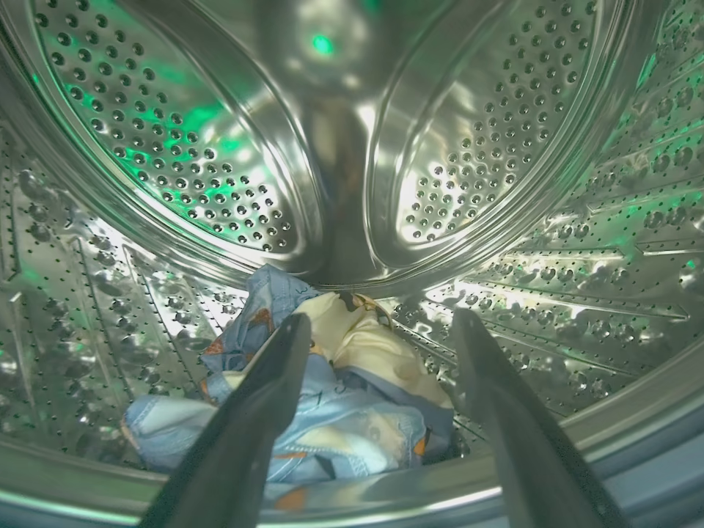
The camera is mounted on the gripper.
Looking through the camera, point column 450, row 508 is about 14.7 cm away.
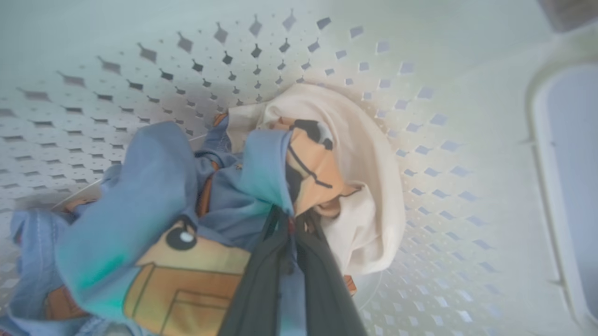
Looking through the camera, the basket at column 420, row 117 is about 10.0 cm away.
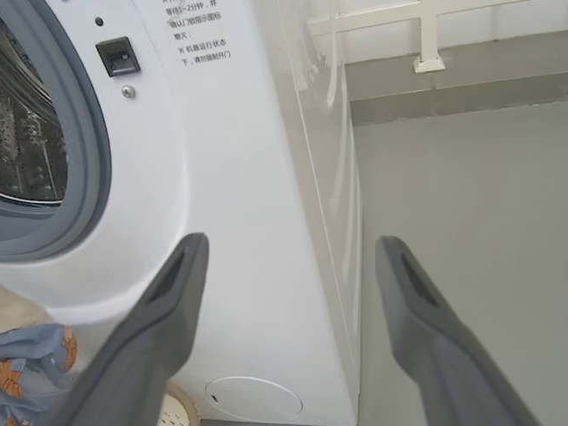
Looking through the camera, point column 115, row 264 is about 37.9 cm away.
